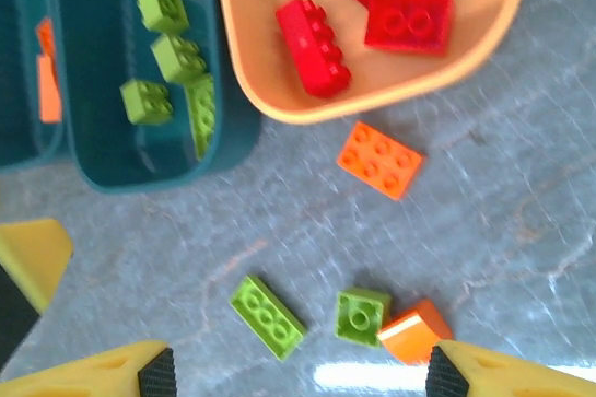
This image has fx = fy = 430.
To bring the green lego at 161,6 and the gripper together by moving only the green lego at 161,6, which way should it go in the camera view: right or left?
right

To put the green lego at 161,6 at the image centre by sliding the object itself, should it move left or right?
right

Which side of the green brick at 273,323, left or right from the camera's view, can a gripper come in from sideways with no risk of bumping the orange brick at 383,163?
left

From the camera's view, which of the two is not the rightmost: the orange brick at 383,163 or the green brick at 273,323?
the green brick

